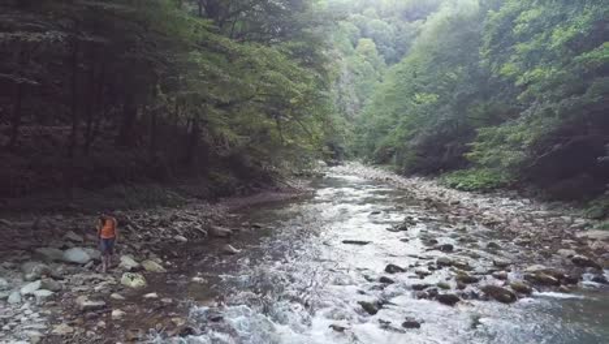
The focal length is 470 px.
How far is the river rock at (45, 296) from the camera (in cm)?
735.9
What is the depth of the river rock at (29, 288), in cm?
747.3
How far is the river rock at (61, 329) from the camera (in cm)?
628.1
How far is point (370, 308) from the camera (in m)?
7.78
